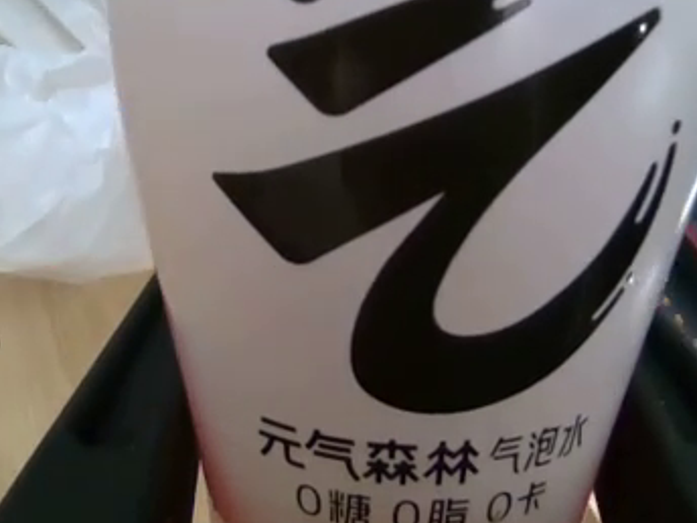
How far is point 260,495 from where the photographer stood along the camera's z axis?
0.262 ft

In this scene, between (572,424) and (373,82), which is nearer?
(373,82)

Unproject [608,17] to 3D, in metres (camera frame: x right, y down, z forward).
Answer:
(0.021, -0.020, 0.054)

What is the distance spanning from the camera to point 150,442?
7.8cm

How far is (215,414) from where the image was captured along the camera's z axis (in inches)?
3.10

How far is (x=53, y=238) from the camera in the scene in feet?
0.70

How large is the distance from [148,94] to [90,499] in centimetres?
4.3

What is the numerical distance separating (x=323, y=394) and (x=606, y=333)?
3.1 centimetres

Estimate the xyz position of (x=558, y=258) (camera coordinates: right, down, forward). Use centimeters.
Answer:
(2.0, 0.0, 6.3)

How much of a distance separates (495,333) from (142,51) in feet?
0.14

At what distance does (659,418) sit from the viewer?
82 mm

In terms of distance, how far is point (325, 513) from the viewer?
7.7 cm

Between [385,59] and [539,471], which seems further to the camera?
[539,471]

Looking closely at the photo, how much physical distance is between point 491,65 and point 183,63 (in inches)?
1.05

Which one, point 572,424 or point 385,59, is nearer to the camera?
point 385,59

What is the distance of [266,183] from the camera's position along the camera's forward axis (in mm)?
60

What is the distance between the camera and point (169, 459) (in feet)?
0.26

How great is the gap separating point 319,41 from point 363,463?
0.04 m

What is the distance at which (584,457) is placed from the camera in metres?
0.08

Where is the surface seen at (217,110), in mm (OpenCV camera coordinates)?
(-12, -13, 59)

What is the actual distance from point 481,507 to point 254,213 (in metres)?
0.04
